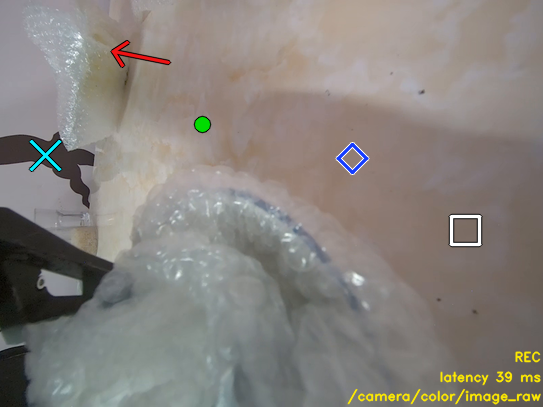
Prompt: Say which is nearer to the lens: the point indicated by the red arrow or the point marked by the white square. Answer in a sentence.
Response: Weighing the point indicated by the red arrow against the point marked by the white square for camera distance, the nearer is the point marked by the white square.

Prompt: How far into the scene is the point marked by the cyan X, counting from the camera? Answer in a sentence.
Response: In this image, the depth of the point marked by the cyan X is roughly 475 millimetres.

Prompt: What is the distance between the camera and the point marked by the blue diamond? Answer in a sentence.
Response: The camera is separated from the point marked by the blue diamond by 113 millimetres.

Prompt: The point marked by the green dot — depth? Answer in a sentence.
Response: Seen from the camera, the point marked by the green dot lies at a depth of 205 millimetres.

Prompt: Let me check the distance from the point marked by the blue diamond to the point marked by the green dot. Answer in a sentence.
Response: A straight line from the point marked by the blue diamond to the point marked by the green dot would be 146 millimetres long.

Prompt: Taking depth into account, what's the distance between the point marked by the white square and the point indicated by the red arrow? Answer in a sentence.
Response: The point marked by the white square and the point indicated by the red arrow are 424 millimetres apart.

